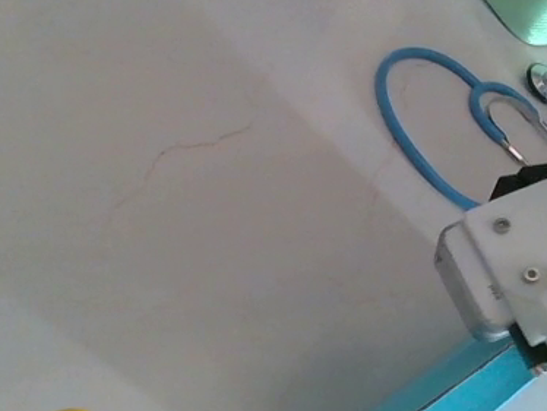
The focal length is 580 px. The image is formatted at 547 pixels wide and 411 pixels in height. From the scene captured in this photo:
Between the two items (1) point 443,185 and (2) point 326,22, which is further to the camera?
(2) point 326,22

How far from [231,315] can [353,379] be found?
0.283 feet

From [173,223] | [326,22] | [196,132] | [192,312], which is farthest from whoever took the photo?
[326,22]

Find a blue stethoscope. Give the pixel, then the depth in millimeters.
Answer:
(392, 114), 471 millimeters

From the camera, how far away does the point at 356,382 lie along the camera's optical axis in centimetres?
35.4

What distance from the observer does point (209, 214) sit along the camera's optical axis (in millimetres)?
389

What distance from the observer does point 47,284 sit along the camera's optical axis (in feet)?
1.112

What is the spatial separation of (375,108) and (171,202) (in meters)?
0.195

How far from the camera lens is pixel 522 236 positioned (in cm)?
19.1

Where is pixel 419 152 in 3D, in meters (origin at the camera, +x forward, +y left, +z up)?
(0.457, -0.118, 0.042)

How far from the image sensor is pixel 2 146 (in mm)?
376

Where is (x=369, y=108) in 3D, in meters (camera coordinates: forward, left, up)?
(0.477, -0.080, 0.080)

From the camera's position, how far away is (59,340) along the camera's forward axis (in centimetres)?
32.5

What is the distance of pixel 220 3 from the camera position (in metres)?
0.493

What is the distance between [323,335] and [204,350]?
0.077 metres

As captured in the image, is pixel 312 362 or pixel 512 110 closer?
pixel 312 362

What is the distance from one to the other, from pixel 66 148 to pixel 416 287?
0.254m

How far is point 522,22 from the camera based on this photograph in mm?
572
